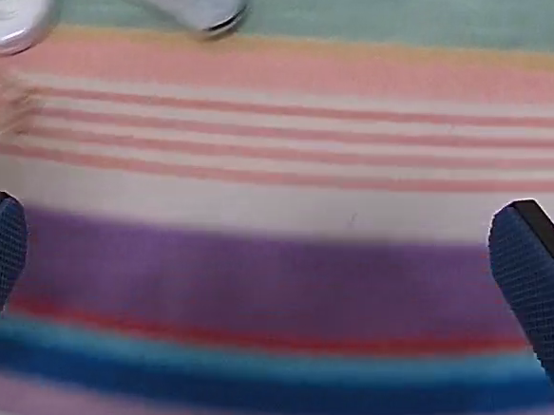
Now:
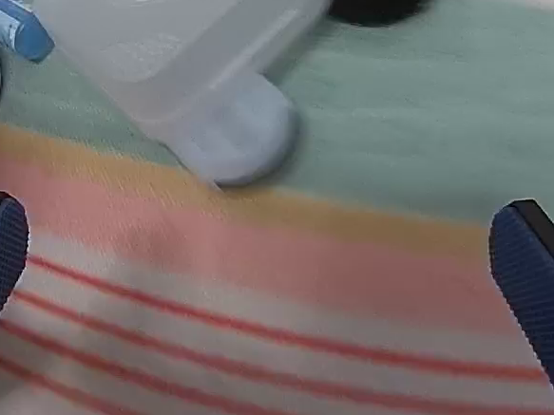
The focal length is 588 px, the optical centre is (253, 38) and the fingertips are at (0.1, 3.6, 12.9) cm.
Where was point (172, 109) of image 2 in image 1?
out of view
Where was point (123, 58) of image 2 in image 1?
out of view
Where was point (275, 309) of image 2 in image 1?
[241, 93]
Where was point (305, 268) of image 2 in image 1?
[257, 70]
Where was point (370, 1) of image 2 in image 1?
out of view
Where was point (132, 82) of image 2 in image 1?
out of view
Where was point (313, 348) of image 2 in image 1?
[267, 111]
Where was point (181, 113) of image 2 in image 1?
out of view
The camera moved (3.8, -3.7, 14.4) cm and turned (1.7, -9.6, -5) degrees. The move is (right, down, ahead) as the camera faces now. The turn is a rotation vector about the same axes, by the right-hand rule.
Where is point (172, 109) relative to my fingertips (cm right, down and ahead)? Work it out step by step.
Match in image 1: out of view, so can't triangulate
Depth ≈ 16.5 cm
Right of the camera = (x − centre x) × depth ÷ focal length = (172 − 253) × 16.5 ÷ 588 = -2.3 cm
Down from the camera = (y − centre y) × depth ÷ focal length = (109 − 38) × 16.5 ÷ 588 = 2.0 cm
Offset = (right, down, depth) − fingertips = (-2.3, 2.0, 16.5) − (0.1, 3.6, 12.9) = (-2.4, -1.6, 3.6) cm
Is that point where the fingertips would close? no
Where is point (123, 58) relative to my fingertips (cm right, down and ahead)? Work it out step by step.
Match in image 1: out of view, so can't triangulate
Depth ≈ 17.1 cm
Right of the camera = (x − centre x) × depth ÷ focal length = (123 − 253) × 17.1 ÷ 588 = -3.8 cm
Down from the camera = (y − centre y) × depth ÷ focal length = (58 − 38) × 17.1 ÷ 588 = 0.6 cm
Offset = (right, down, depth) − fingertips = (-3.8, 0.6, 17.1) − (0.1, 3.6, 12.9) = (-3.9, -3.0, 4.2) cm
Is that point where the fingertips would close? no
